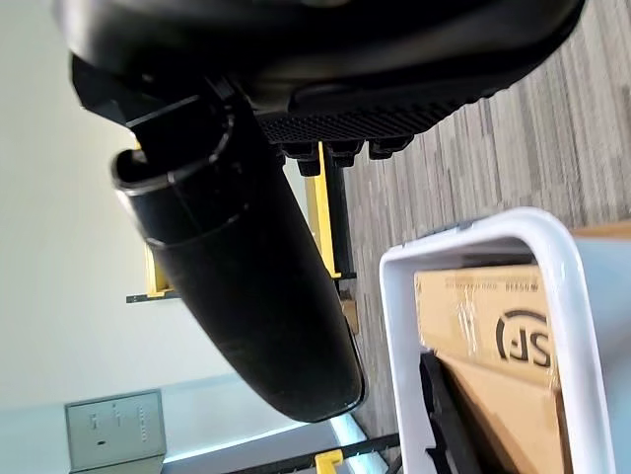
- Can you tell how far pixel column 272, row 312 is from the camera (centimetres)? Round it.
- about 7 centimetres
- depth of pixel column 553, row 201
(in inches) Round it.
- about 28 inches
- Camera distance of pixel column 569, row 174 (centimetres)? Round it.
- about 68 centimetres
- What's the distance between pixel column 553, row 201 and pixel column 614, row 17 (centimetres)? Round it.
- about 37 centimetres
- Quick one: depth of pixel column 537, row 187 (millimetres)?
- about 751 millimetres
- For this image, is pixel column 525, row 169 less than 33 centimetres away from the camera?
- nope
